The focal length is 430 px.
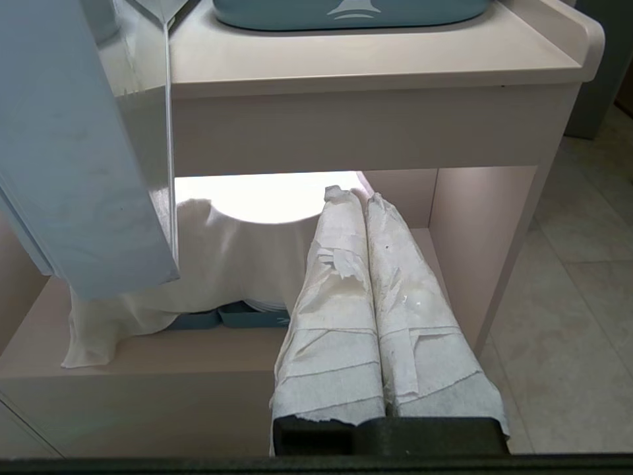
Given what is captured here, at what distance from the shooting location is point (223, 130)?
41.9 centimetres

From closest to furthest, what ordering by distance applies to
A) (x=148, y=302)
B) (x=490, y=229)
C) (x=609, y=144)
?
(x=490, y=229) → (x=148, y=302) → (x=609, y=144)

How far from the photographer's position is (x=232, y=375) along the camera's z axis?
730 millimetres

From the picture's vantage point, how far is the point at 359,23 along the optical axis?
0.47 metres

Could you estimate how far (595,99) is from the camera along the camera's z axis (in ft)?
6.13

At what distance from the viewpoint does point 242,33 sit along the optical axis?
476 millimetres

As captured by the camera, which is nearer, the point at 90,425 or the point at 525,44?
the point at 525,44

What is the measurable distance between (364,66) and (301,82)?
0.06 meters

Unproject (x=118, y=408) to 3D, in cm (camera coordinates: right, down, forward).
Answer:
(-37.0, 31.9, 80.4)

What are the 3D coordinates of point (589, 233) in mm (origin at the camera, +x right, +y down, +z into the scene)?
(975, -13, 1499)

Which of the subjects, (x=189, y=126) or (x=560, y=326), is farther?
(x=560, y=326)

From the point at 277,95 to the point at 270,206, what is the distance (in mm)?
258

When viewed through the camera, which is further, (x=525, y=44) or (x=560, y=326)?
(x=560, y=326)

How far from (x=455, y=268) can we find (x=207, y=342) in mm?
461

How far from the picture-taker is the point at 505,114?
40.8cm

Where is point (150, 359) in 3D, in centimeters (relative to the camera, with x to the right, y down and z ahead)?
(-28.7, 21.0, 74.5)

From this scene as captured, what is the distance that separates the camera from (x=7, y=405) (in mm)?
795

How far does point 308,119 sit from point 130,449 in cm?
86.2

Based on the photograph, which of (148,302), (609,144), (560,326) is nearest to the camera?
(148,302)

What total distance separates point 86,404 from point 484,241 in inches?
29.75

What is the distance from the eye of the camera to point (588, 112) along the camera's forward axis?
1.90 metres

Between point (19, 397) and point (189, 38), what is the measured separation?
0.71 metres

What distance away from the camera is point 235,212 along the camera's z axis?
2.077ft
